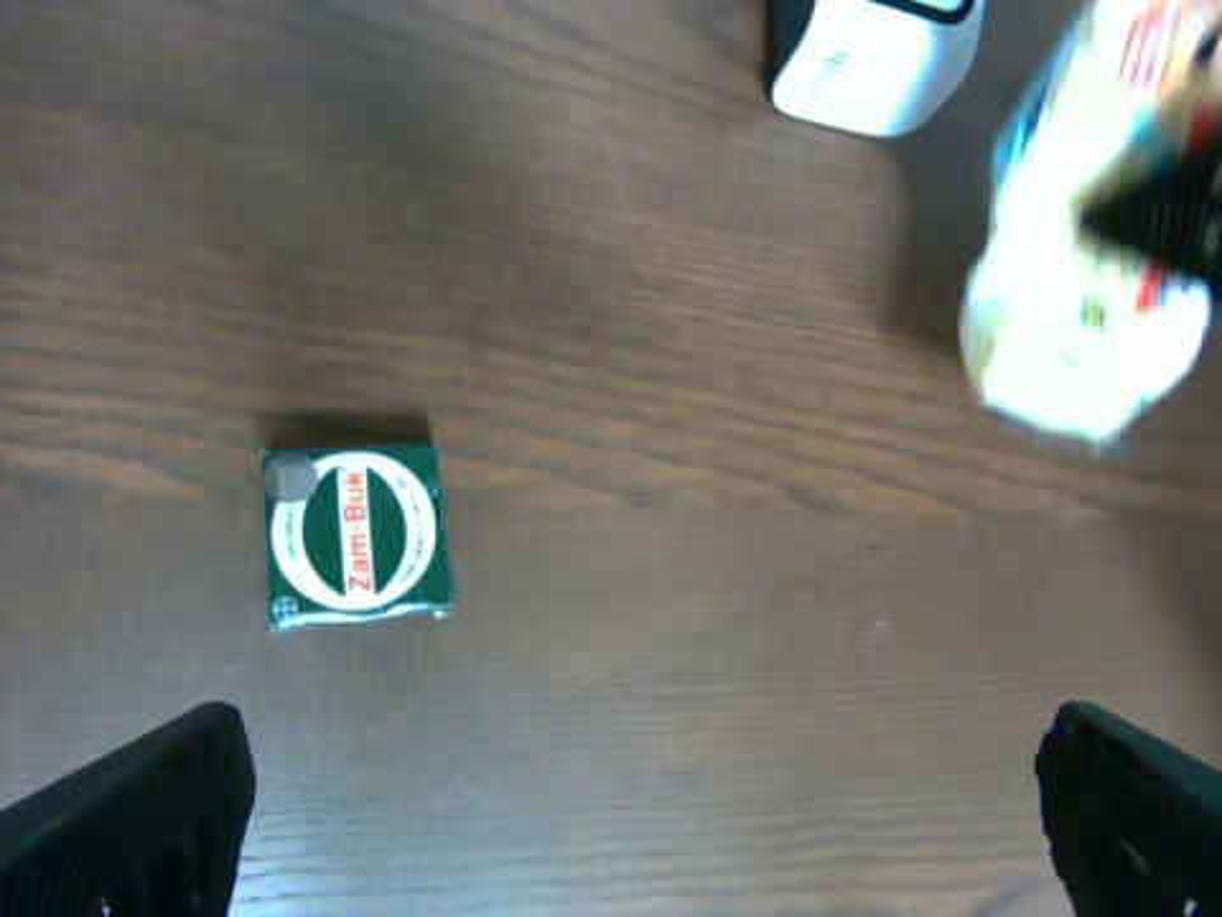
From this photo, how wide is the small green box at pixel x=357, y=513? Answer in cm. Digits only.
6.0

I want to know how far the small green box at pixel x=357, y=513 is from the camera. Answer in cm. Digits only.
29.5

